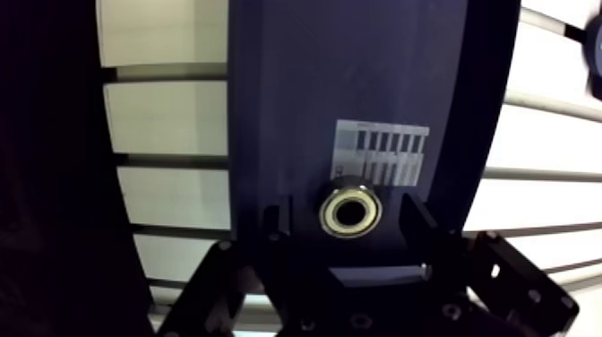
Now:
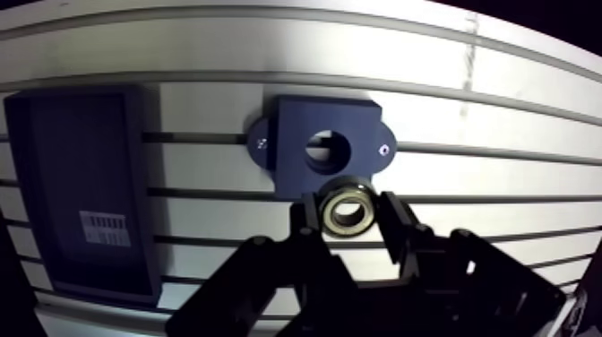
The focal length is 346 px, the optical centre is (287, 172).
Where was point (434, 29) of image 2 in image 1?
out of view
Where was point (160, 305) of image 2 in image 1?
hidden
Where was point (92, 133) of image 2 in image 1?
out of view
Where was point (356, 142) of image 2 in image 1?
out of view
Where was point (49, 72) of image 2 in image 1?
out of view
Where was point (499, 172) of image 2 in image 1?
out of view
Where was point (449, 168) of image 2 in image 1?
out of view
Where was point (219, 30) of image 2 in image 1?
out of view
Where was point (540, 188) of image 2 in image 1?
out of view
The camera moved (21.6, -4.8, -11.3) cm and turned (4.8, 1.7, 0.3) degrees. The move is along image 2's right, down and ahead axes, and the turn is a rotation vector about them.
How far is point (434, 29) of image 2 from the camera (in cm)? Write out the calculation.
Match in image 1: out of view, so can't triangulate
Depth by eye ≈ 24.6 cm
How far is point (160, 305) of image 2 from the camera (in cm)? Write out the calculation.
Match in image 1: hidden, so can't triangulate
Depth by eye ≈ 33.8 cm
